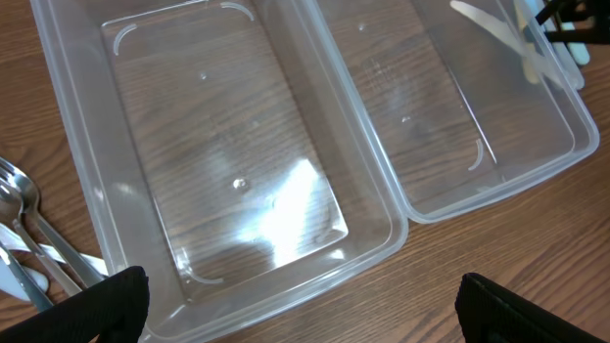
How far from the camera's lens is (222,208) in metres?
0.297

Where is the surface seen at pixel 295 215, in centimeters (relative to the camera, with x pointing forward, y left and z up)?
(30.5, 0.9, -4.2)

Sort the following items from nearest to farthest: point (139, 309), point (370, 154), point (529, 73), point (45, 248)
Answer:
point (139, 309), point (370, 154), point (45, 248), point (529, 73)

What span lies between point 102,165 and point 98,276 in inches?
4.47

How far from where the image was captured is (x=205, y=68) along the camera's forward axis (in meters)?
0.325

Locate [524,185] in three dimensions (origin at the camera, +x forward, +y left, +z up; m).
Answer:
(0.235, -0.164, -0.010)

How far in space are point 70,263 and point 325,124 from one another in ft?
0.816

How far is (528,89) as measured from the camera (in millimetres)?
289

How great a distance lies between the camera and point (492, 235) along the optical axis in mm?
331

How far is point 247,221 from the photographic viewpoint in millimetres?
298

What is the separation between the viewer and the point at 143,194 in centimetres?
28.3

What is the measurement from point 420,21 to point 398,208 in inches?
10.64

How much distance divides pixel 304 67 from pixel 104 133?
17.3cm

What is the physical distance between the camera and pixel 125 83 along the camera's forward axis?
0.310 m

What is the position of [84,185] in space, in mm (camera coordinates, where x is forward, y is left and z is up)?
(192, 134, -8)

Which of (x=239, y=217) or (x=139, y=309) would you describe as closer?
(x=139, y=309)

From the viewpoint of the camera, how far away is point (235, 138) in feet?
1.030

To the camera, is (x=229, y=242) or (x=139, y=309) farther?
(x=229, y=242)

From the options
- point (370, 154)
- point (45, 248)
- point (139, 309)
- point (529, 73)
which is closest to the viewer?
point (139, 309)

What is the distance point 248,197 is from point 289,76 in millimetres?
133

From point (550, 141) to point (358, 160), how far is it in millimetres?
185

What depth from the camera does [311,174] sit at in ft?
1.038

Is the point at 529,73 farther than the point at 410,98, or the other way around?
the point at 410,98
